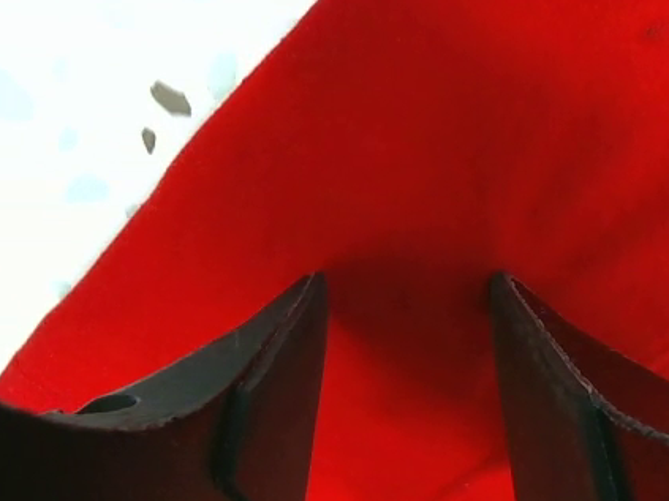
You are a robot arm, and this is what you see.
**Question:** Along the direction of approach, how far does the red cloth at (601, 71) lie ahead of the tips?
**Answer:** 2.3 cm

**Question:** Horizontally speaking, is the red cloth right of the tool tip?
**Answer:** yes

